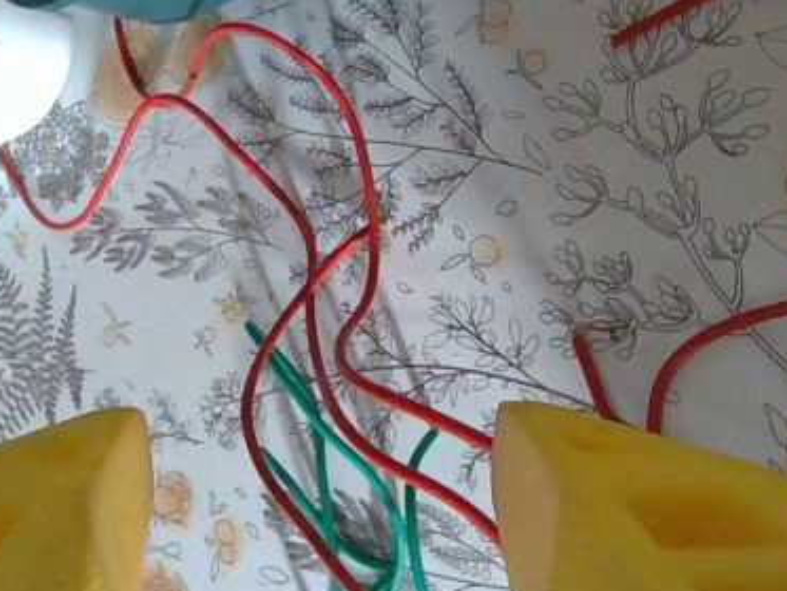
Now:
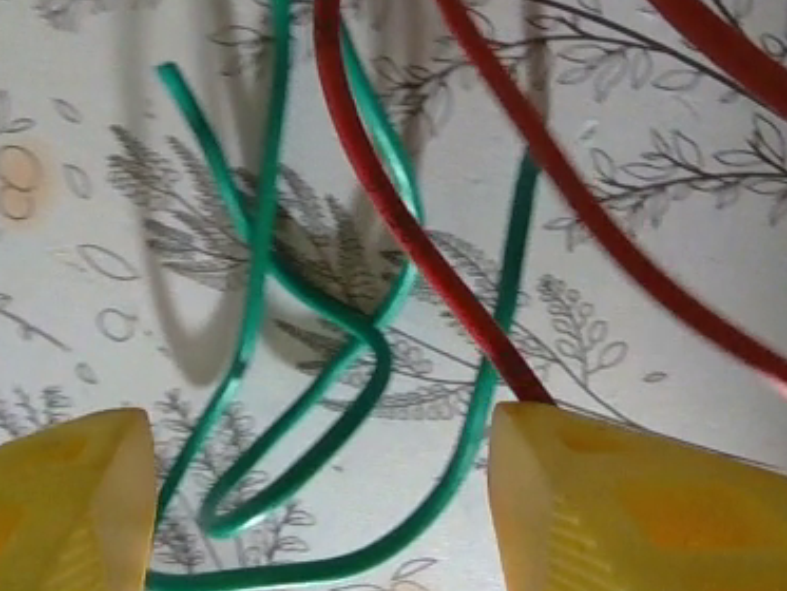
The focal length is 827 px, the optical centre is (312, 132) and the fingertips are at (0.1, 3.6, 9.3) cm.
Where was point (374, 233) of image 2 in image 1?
[385, 513]
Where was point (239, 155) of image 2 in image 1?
[316, 489]
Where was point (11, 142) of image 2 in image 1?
[220, 519]
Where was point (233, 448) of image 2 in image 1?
out of view
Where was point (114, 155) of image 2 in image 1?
[264, 509]
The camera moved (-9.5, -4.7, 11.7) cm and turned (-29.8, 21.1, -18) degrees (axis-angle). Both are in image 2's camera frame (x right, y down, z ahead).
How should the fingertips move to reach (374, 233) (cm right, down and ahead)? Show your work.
Same point in image 1: (385, 513)
Lens distortion: small
Corrected for the turn = (385, 513) rotated by (29.8, -21.1, 18) degrees = (28, 23)
Parallax in x = 28 − 374 = -346 px
Pixels from centre = 28 − 312 = -284 px
Depth = (focal length × move right − pixels from centre × move ahead) ÷ parallax = (827 × (-9.5) − (-284) × 11.7) ÷ (-346) = (-7856.5 − (-3322.8)) ÷ (-346) = -4533.7 ÷ (-346) = 13.1 cm
Right of the camera = (x − centre x) × depth ÷ focal length = (374 − 312) × 13.1 ÷ 827 = 1.0 cm
Down from the camera = (y − centre y) × depth ÷ focal length = (233 − 132) × 13.1 ÷ 827 = 1.6 cm
Offset = (right, down, depth) − fingertips = (1.0, 1.6, 13.1) − (0.1, 3.6, 9.3) = (0.9, -2.0, 3.8) cm
If I closed now, would that point be between the fingertips? no
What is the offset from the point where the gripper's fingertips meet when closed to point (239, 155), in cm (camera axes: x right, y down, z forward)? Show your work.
Same point in image 1: (316, 489)
Lens distortion: small
Corrected for the turn = (316, 489) rotated by (29.8, -21.1, 18) degrees = (-39, -16)
Parallax in x = -39 − 239 = -278 px
Pixels from centre = -39 − 312 = -351 px
Depth = (focal length × move right − pixels from centre × move ahead) ÷ parallax = (827 × (-9.5) − (-351) × 11.7) ÷ (-278) = (-7856.5 − (-4106.7)) ÷ (-278) = -3749.8 ÷ (-278) = 13.5 cm
Right of the camera = (x − centre x) × depth ÷ focal length = (239 − 312) × 13.5 ÷ 827 = -1.2 cm
Down from the camera = (y − centre y) × depth ÷ focal length = (155 − 132) × 13.5 ÷ 827 = 0.4 cm
Offset = (right, down, depth) − fingertips = (-1.2, 0.4, 13.5) − (0.1, 3.6, 9.3) = (-1.3, -3.2, 4.2) cm
If I closed now, would that point be between the fingertips? no
